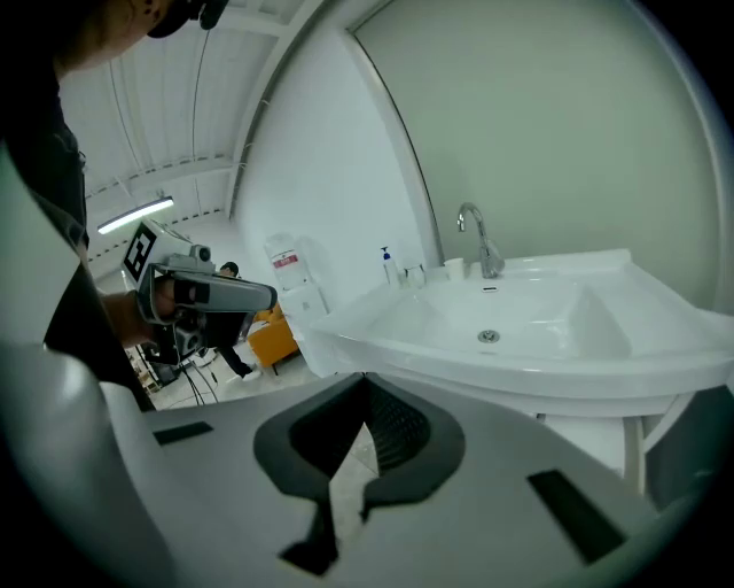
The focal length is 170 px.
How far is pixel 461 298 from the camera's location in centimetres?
58.1

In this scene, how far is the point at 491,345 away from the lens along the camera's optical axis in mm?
436

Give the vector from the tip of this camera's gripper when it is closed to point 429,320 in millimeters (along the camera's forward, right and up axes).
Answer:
(525, 244, -67)

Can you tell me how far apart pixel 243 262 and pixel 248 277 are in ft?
1.205

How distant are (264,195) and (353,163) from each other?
1473mm

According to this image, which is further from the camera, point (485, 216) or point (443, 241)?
point (443, 241)

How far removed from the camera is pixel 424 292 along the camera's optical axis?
67.6cm

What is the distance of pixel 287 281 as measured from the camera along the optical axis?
1.365 m

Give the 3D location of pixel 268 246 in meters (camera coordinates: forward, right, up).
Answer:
(1.288, -0.805, 0.352)

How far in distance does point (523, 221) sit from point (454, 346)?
1.937 ft

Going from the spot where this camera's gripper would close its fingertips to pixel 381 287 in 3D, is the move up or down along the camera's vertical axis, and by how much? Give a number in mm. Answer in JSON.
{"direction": "up", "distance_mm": 62}

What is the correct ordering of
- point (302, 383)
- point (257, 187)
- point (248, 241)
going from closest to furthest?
point (302, 383), point (257, 187), point (248, 241)

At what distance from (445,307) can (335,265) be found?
827 millimetres

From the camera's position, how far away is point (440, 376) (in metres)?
0.278

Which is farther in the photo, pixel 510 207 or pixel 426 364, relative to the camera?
pixel 510 207

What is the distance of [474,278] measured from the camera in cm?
57.9

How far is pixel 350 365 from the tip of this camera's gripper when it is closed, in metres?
0.512

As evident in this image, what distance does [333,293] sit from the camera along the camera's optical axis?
1.369 metres

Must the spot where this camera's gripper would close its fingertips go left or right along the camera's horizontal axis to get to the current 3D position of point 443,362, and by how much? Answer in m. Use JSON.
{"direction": "right", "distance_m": 0.134}

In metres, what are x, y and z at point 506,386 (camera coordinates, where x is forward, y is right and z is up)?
(0.199, 0.210, -0.146)

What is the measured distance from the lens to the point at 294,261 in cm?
134.5

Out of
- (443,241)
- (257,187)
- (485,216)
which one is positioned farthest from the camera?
(257,187)

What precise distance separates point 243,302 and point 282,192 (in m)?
1.669

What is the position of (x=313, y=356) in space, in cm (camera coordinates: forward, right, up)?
(140.3, -46.2, -57.9)

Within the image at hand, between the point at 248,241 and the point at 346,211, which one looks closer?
the point at 346,211

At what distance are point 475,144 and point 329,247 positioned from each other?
103.1cm

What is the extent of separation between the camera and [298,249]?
1426mm
